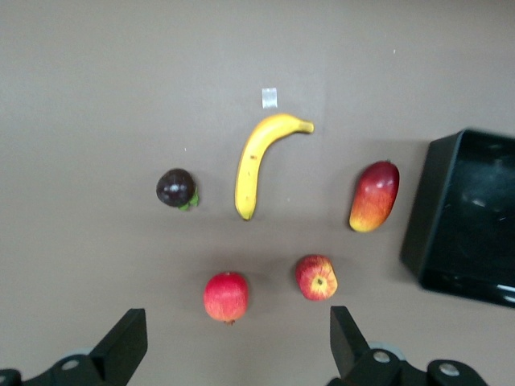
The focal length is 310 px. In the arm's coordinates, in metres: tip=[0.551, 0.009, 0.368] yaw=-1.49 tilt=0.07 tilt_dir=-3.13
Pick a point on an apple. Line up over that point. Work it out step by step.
Apple: pixel (315, 277)
Going straight down, the gripper lands at: (254, 201)
Offset right in the picture ≈ 0.095 m
Offset up in the picture ≈ -0.116 m
Picture right, in the arm's axes = (cos(yaw), sin(yaw)) = (cos(-1.49), sin(-1.49)) = (0.081, -0.997)
Picture up, in the arm's axes = (-sin(yaw), cos(yaw)) = (0.997, 0.081)
Move = offset right × picture right + offset up × picture up = 0.095 × (0.081, -0.997) + (-0.116) × (0.997, 0.081) = (-0.108, -0.104) m
Target = tip + move = (0.551, 0.009) + (-0.108, -0.104) = (0.443, -0.095) m
Length of the move = √((-0.108)² + (-0.104)²) = 0.150 m
Lined up before the move (within 0.02 m)? 0.150 ≥ 0.02, so no
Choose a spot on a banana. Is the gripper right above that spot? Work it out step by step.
Banana: pixel (278, 126)
Going straight down, the gripper lands at: (254, 201)
Offset right in the picture ≈ 0.039 m
Offset up in the picture ≈ 0.118 m
Picture right, in the arm's axes = (cos(yaw), sin(yaw)) = (cos(-1.49), sin(-1.49)) = (0.081, -0.997)
Picture up, in the arm's axes = (-sin(yaw), cos(yaw)) = (0.997, 0.081)
Move = offset right × picture right + offset up × picture up = 0.039 × (0.081, -0.997) + 0.118 × (0.997, 0.081) = (0.121, -0.029) m
Target = tip + move = (0.551, 0.009) + (0.121, -0.029) = (0.672, -0.020) m
Length of the move = √(0.121² + (-0.029)²) = 0.124 m
Lined up (within 0.02 m)? 0.124 ≥ 0.02, so no
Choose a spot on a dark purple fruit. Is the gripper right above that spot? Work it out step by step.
Dark purple fruit: pixel (175, 189)
Going straight down, the gripper lands at: (254, 201)
Offset right in the picture ≈ -0.119 m
Offset up in the picture ≈ 0.026 m
Picture right, in the arm's axes = (cos(yaw), sin(yaw)) = (cos(-1.49), sin(-1.49)) = (0.081, -0.997)
Picture up, in the arm's axes = (-sin(yaw), cos(yaw)) = (0.997, 0.081)
Move = offset right × picture right + offset up × picture up = -0.119 × (0.081, -0.997) + 0.026 × (0.997, 0.081) = (0.016, 0.121) m
Target = tip + move = (0.551, 0.009) + (0.016, 0.121) = (0.567, 0.130) m
Length of the move = √(0.016² + 0.121²) = 0.122 m
Lined up (within 0.02 m)? 0.122 ≥ 0.02, so no
